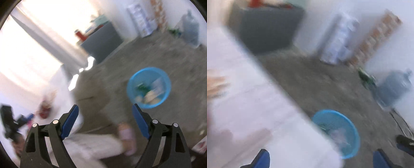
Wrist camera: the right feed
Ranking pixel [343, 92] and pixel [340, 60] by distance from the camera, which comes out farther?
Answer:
pixel [340, 60]
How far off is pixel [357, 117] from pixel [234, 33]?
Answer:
105.9 centimetres
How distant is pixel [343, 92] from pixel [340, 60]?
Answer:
45.7 centimetres
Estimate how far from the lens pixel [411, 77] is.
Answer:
121.3 centimetres
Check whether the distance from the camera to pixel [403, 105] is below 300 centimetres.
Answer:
yes
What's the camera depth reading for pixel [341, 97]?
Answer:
111.1 centimetres
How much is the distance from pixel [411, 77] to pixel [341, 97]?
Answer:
80.1 centimetres
